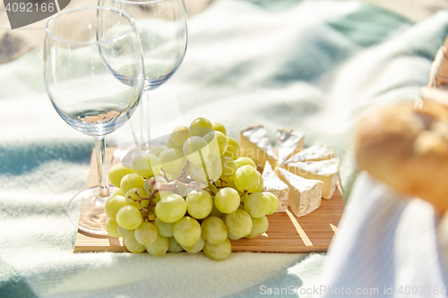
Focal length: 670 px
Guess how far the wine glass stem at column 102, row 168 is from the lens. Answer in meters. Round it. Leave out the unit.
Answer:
0.61
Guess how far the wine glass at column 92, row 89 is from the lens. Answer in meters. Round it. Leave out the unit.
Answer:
0.53
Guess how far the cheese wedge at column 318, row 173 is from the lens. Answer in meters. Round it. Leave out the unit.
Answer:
0.65
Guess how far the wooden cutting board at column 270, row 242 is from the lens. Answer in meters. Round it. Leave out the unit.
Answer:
0.59
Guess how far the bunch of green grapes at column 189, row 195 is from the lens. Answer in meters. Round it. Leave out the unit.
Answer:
0.54
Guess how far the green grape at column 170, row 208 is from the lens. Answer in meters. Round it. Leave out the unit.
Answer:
0.53
